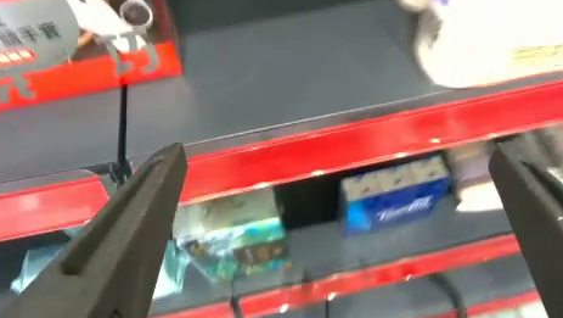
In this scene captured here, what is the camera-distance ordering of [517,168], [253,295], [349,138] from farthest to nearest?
[253,295] → [349,138] → [517,168]

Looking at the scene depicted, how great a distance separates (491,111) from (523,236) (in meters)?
0.249

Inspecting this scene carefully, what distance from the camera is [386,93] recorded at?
0.319 m

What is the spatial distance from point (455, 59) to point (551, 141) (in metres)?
0.573

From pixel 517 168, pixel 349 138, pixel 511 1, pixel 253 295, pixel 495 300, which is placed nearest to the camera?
pixel 517 168

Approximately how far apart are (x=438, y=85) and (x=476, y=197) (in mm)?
421

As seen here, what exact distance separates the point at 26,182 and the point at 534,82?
1.319ft

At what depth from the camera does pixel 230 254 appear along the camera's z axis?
1.798ft

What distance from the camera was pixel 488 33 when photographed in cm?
26.8

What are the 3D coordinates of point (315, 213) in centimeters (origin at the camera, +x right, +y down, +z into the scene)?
(6.5, 9.8, 70.5)

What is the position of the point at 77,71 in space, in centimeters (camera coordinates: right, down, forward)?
(-16.3, -7.1, 33.6)

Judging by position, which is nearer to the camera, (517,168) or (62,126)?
(517,168)

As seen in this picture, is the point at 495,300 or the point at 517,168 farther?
the point at 495,300

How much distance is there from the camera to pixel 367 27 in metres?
0.368

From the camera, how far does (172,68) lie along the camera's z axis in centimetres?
35.2

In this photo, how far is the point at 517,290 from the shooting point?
38.64 inches

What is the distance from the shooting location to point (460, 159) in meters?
0.702

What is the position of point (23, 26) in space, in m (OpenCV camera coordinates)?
(-0.182, -0.094, 0.300)

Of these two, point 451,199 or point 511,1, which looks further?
point 451,199

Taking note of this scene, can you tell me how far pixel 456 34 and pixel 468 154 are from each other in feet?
1.622

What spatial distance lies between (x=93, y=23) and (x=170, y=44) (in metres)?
0.056

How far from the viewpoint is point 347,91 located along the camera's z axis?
1.064 ft

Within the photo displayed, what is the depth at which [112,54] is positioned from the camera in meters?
0.330
